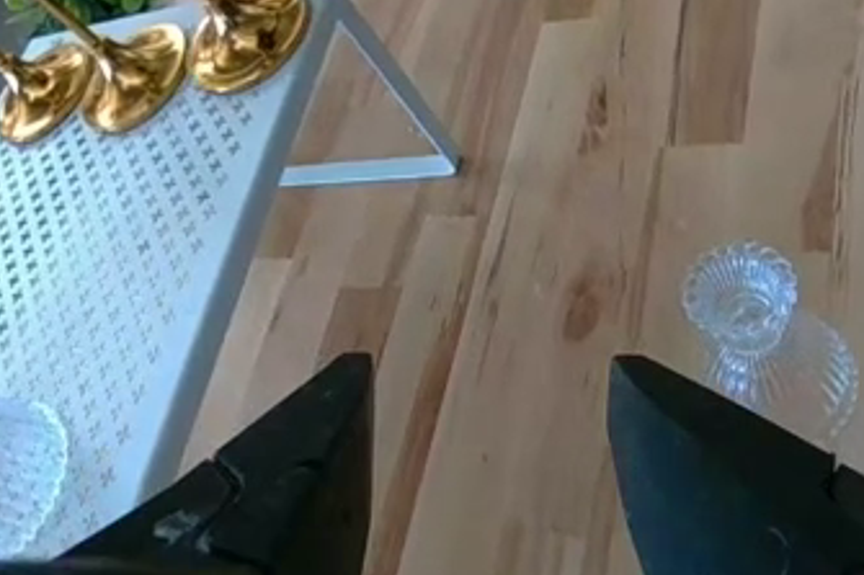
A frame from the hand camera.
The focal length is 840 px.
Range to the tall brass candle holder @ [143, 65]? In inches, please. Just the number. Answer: 16.4
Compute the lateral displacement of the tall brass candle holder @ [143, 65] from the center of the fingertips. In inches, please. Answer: 5.7 left
